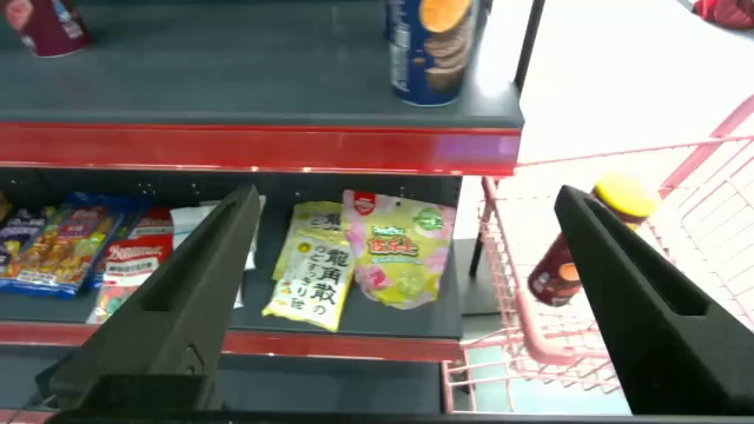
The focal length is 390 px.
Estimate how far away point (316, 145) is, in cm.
33.0
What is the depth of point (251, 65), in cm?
40.9
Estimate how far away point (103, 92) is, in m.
0.375
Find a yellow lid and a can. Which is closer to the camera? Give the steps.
Yellow lid: at (621, 190), depth ≈ 42.5 cm
Can: at (430, 35), depth ≈ 28.9 cm
Compare the depths: 28.9 < 42.5
Closer: can
